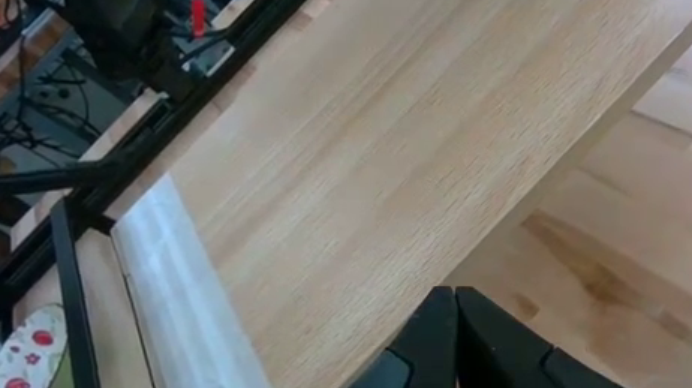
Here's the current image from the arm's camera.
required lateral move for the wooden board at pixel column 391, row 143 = left
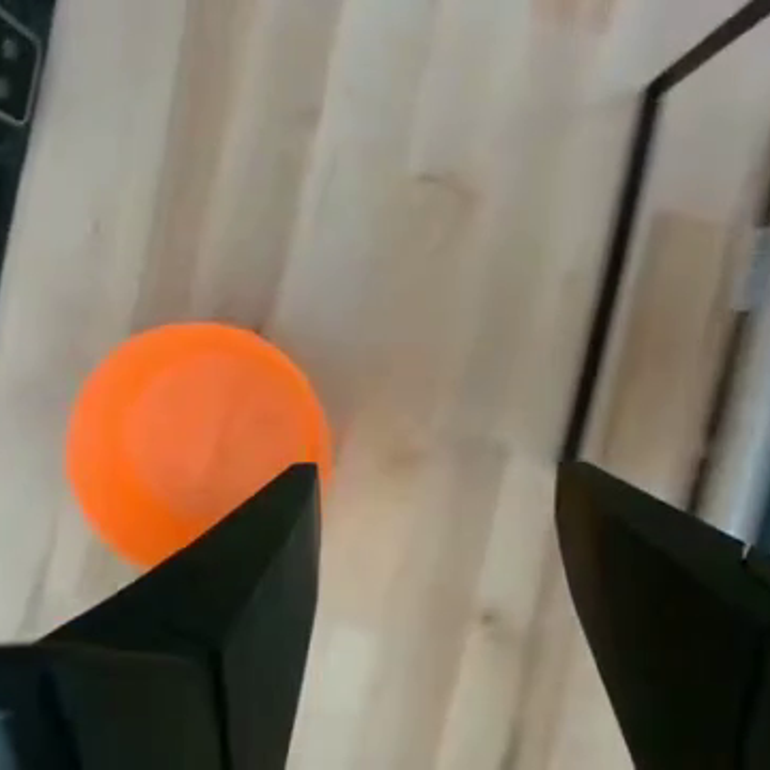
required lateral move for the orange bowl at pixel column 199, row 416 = left
